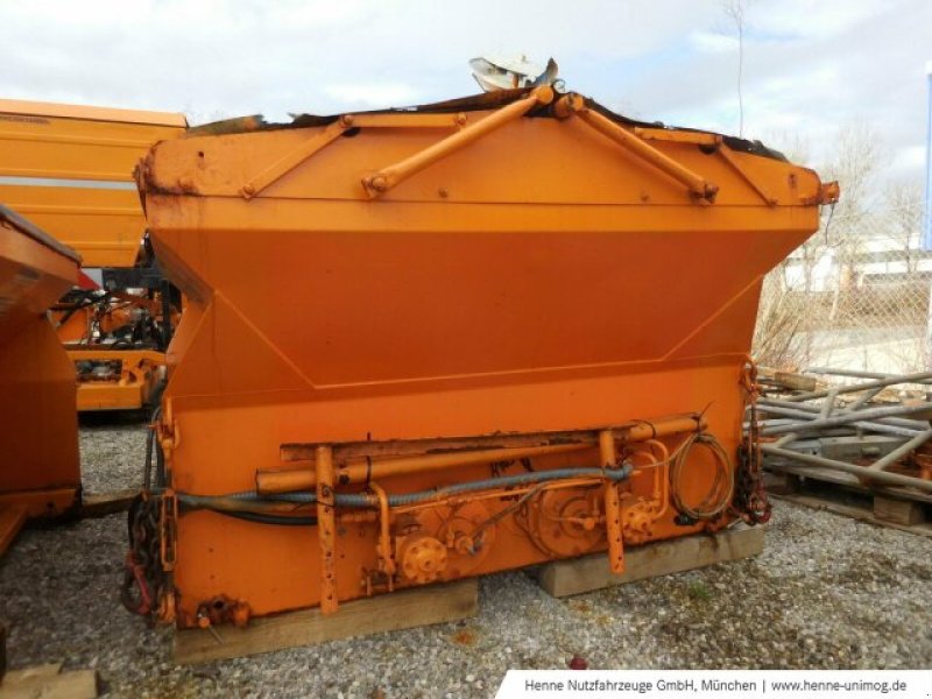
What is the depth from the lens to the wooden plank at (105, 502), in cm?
387.3
